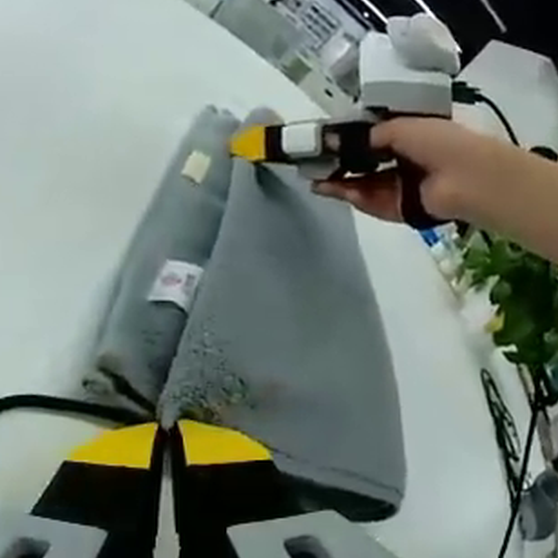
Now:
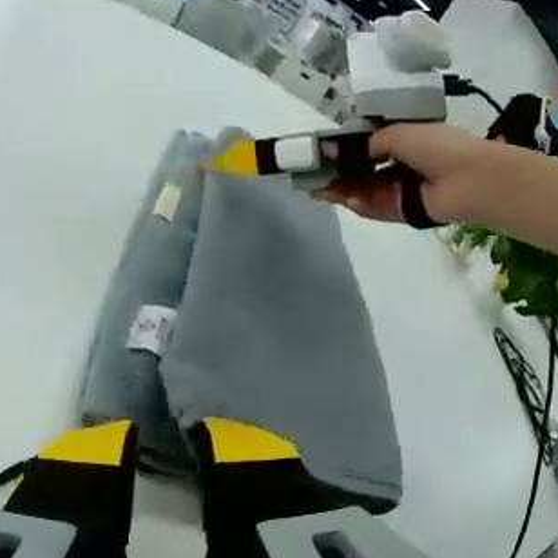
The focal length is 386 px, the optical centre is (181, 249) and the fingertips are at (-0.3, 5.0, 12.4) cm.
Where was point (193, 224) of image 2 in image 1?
[222, 193]
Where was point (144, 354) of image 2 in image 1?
[168, 307]
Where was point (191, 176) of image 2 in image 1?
[219, 149]
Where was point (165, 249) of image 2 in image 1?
[192, 210]
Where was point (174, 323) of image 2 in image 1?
[201, 281]
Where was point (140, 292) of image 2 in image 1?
[165, 247]
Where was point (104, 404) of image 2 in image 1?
[123, 353]
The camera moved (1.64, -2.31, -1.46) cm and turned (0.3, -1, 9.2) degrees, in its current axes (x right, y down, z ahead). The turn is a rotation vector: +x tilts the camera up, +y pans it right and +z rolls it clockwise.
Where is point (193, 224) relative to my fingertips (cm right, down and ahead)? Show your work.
Match in image 1: (222, 193)
Lens distortion: small
With the camera's turn undone = (222, 193) rotated by (-0.3, 1, -9.2) degrees = (219, 189)
Parallax in y = 189 - 224 = -35 px
Pixels from centre = 189 - 249 = -60 px
Depth = (focal length * move down - pixels from centre * move ahead) / parallax = (386 * (-2.31) - (-60) * (-1.46)) / (-35) = (-891.66 - 87.6) / (-35) = -979.26 / (-35) = 28.0 cm
Right of the camera = (x - centre x) * depth / focal length = (193 - 181) * 28.0 / 386 = 0.9 cm
Down from the camera = (y - centre y) * depth / focal length = (224 - 249) * 28.0 / 386 = -1.8 cm
Offset = (right, down, depth) - fingertips = (0.9, -1.8, 28.0) - (-0.3, 5.0, 12.4) = (1.2, -6.8, 15.6) cm
Would closing now pinch that exact spot? no
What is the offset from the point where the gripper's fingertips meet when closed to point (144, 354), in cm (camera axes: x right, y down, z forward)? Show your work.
Match in image 1: (168, 307)
Lens distortion: small
With the camera's turn undone = (168, 307) rotated by (-0.3, 1, -9.2) degrees = (184, 310)
Parallax in y = 310 - 354 = -44 px
Pixels from centre = 310 - 249 = 61 px
Depth = (focal length * move down - pixels from centre * move ahead) / parallax = (386 * (-2.31) - 61 * (-1.46)) / (-44) = (-891.66 - (-89.06)) / (-44) = -802.6 / (-44) = 18.2 cm
Right of the camera: about -1.8 cm
Down from the camera: about 5.1 cm
Offset = (right, down, depth) - fingertips = (-1.8, 5.1, 18.2) - (-0.3, 5.0, 12.4) = (-1.5, 0.1, 5.8) cm
Would closing now pinch that exact spot? no
